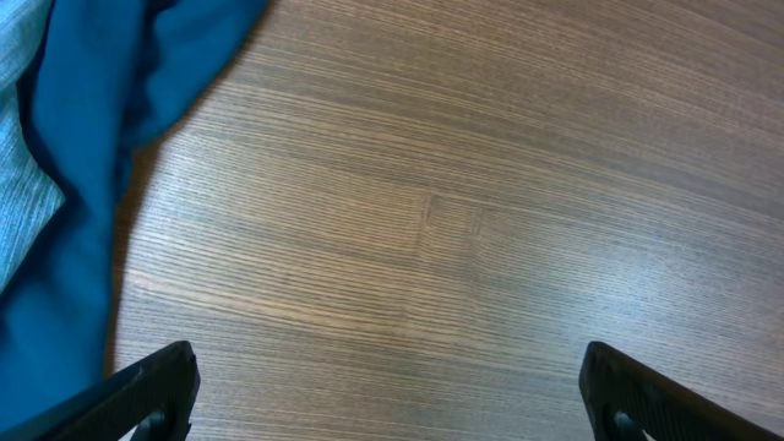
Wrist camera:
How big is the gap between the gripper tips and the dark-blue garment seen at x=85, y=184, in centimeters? ~19.6 cm
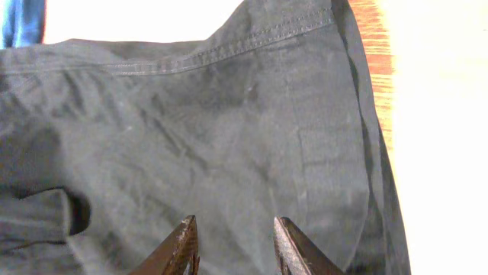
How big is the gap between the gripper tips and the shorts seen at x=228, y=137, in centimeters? ~13.4 cm
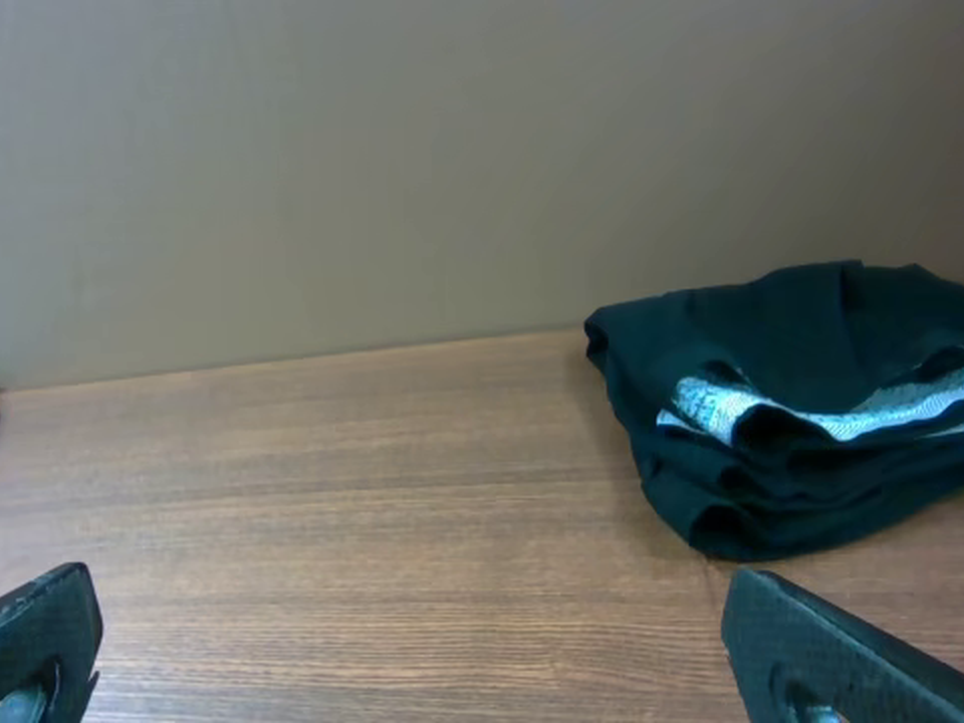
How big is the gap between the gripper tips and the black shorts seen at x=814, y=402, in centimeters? ~37.0 cm
